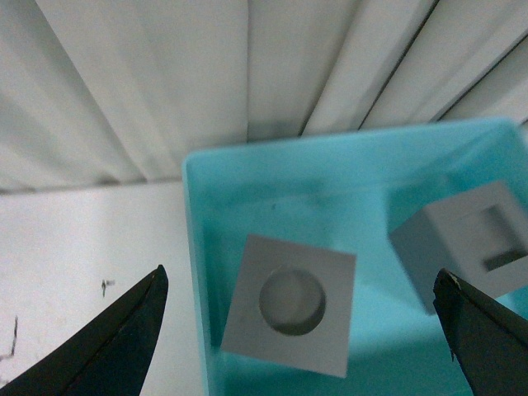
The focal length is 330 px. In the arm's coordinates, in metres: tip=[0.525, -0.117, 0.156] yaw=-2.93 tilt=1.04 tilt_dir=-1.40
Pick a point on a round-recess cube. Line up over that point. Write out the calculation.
Round-recess cube: at (252, 331)
Where the gripper would land: (258, 337)
Offset right in the image ≈ -0.004 m
Offset up in the image ≈ 0.004 m
Image right, in the arm's axes = (cos(yaw), sin(yaw)) = (cos(-2.93), sin(-2.93)) = (-0.978, -0.210)
Image up, in the arm's axes = (-sin(yaw), cos(yaw)) = (0.210, -0.978)
Move = offset right × image right + offset up × image up = -0.004 × (-0.978, -0.210) + 0.004 × (0.210, -0.978) = (0.005, -0.003) m
New position = tip + move = (0.525, -0.117) + (0.005, -0.003) = (0.530, -0.120) m
Distance to move = √(0.005² + (-0.003)²) = 0.006 m
Lined up to begin with (within 0.02 m)? 0.006 < 0.02, so yes
